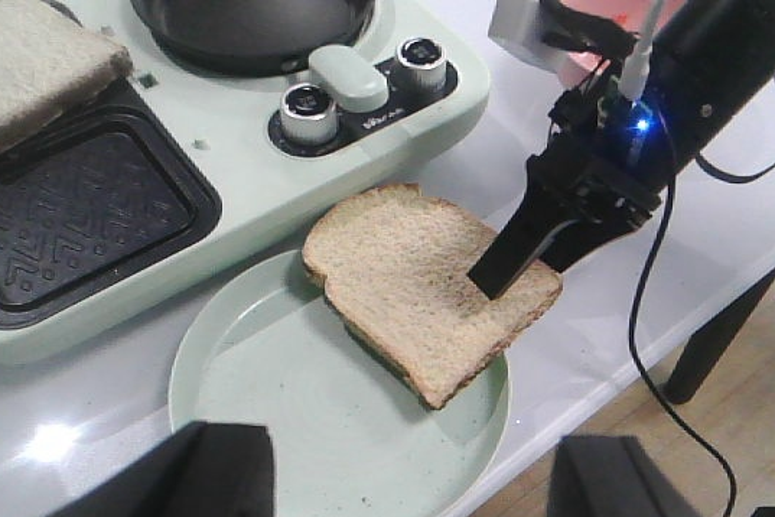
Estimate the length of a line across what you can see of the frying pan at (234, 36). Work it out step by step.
True size ≈ 12.8 cm
Edges: (155, 38), (355, 38)
Size in the image = 355 - 155 = 200 px
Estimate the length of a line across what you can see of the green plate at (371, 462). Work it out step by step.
True size ≈ 17.6 cm
Edges: (181, 342), (468, 489)
Size in the image = sqrt((468 - 181)^2 + (489 - 342)^2) = 322 px
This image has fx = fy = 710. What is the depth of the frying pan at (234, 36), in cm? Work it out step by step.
Depth = focal length * true size / size in the image = 710 * 12.8 / 200 = 45.4 cm
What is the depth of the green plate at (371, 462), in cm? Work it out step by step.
Depth = focal length * true size / size in the image = 710 * 17.6 / 322 = 38.8 cm
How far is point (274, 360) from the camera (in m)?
0.412
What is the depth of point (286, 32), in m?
0.480
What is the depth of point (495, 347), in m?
0.390
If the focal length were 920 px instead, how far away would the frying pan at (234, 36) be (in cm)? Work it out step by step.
Depth = focal length * true size / size in the image = 920 * 12.8 / 200 = 58.9 cm
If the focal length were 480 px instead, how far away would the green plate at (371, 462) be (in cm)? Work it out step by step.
Depth = focal length * true size / size in the image = 480 * 17.6 / 322 = 26.2 cm
